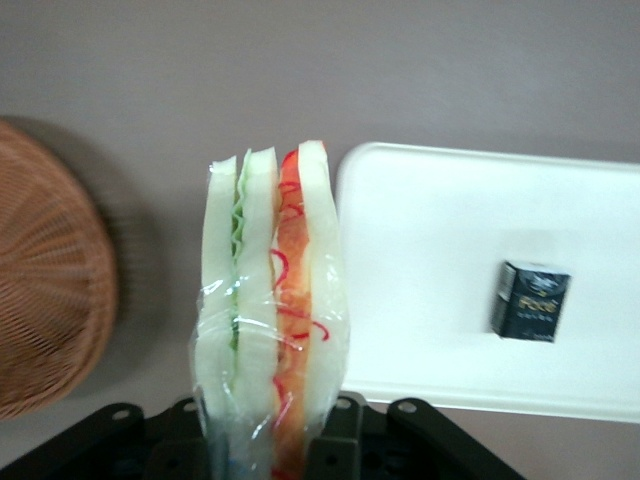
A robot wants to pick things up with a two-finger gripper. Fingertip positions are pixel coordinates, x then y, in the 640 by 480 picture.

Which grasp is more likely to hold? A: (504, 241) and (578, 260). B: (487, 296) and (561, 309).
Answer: B

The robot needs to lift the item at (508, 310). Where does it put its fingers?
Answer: [[489, 272], [568, 293]]

